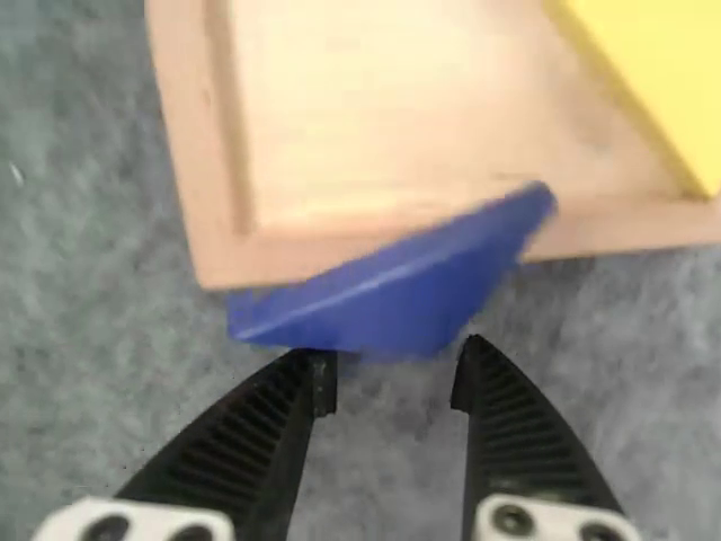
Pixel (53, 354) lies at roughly 11 cm from the camera.
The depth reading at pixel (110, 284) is 11 cm.
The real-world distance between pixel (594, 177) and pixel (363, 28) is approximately 6 cm.
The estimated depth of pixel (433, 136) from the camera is 10 cm.
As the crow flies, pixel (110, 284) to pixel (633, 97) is 12 cm.
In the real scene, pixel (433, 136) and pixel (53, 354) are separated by 10 cm, point to point.
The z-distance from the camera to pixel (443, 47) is 10 cm.
